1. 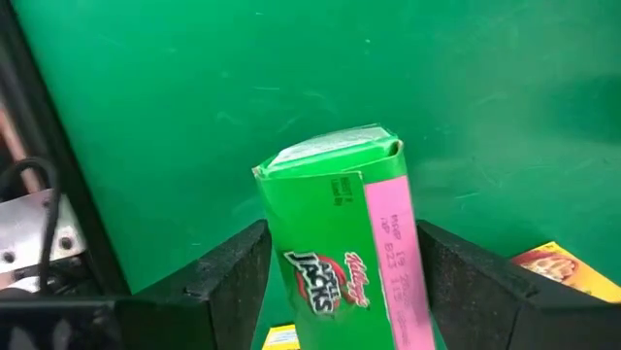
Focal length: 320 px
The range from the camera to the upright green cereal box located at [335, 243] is 87 mm.
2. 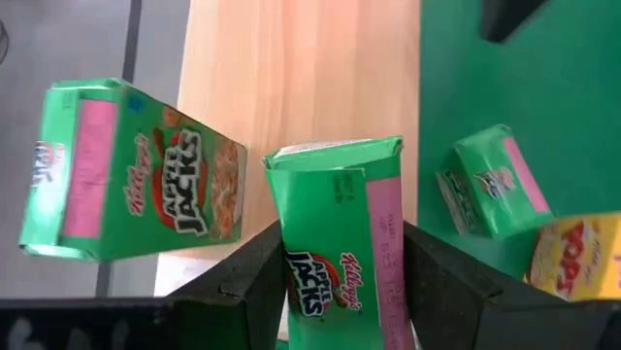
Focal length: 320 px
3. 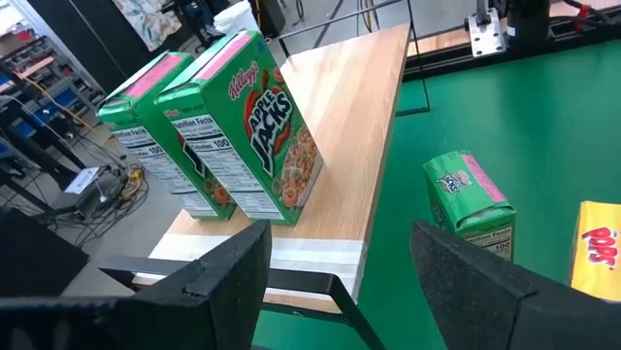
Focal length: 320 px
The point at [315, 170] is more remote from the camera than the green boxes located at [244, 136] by 73 mm.
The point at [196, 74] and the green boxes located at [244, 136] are 44 mm apart.
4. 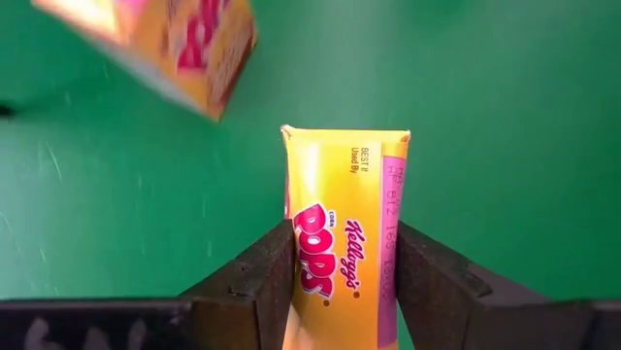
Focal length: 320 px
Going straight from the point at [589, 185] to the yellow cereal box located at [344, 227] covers 259 mm.
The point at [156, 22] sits 122 mm from the camera.
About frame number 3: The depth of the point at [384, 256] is 361 mm.
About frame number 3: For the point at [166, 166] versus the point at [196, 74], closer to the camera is the point at [196, 74].
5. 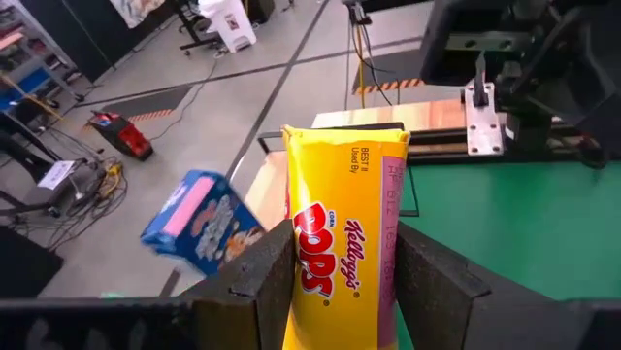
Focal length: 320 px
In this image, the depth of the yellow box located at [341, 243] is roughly 89 mm.
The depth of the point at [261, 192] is 420 mm.
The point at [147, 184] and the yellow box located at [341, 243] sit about 2639 mm from each other.
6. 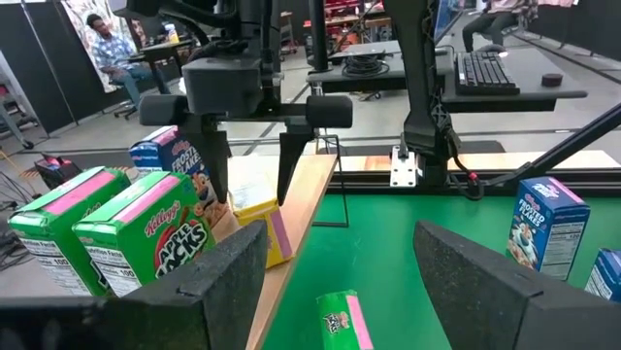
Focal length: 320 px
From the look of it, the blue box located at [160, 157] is 317 mm from the camera.
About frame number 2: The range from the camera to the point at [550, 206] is 311 mm.
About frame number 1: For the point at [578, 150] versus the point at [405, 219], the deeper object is the point at [578, 150].
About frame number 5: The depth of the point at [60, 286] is 1933 mm.
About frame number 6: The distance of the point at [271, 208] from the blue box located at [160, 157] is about 130 mm.
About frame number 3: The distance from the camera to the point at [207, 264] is 71 mm.
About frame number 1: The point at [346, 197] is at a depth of 84 mm.
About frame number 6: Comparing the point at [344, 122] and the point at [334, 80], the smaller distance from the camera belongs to the point at [344, 122].
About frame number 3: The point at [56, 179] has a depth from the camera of 3134 mm.
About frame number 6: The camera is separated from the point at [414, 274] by 464 mm.
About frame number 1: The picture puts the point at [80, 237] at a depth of 223 mm.
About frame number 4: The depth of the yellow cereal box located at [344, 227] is 89 mm.
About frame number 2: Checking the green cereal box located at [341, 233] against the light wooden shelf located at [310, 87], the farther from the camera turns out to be the light wooden shelf.
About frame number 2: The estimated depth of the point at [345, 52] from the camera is 233 mm.
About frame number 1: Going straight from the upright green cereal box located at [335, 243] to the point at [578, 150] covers 186 mm.
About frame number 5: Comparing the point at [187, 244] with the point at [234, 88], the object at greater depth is the point at [234, 88].
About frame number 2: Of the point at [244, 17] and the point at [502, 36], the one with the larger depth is the point at [244, 17].
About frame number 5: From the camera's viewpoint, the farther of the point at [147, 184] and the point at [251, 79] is the point at [251, 79].
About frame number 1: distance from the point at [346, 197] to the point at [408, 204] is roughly 17 mm
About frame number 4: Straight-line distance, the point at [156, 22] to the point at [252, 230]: 144 mm.
